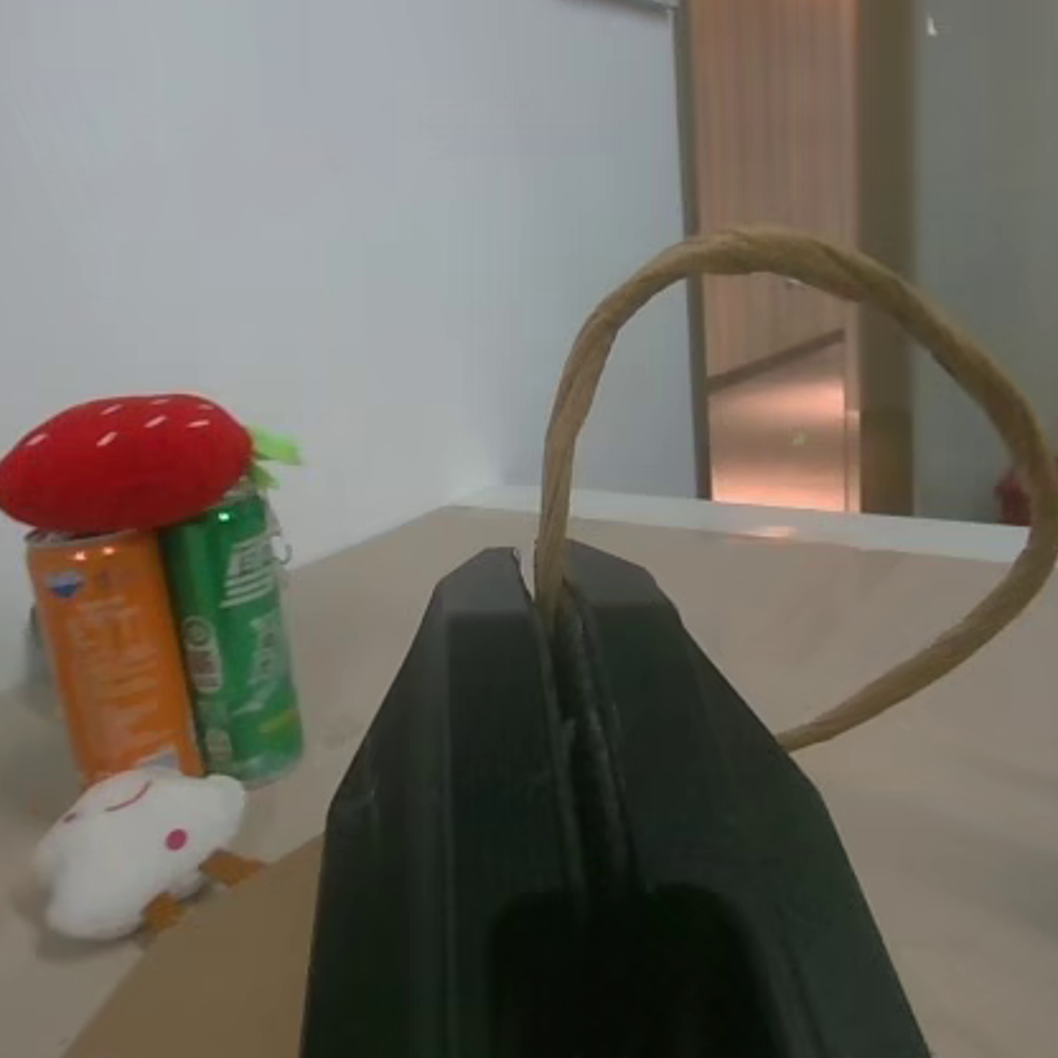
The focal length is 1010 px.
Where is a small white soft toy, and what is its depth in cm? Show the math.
Position in the image: (141, 832)
Endpoints: (52, 897), (232, 782)
Size in pixels = √((232 - 52)² + (897 - 782)²) = 214 px
Physical size ≈ 7.9 cm
Depth = focal length × physical size / size in pixels = 1010 × 7.9 / 214 = 37.3 cm
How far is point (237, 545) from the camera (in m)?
0.46
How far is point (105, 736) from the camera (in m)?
0.43
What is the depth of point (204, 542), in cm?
45.7
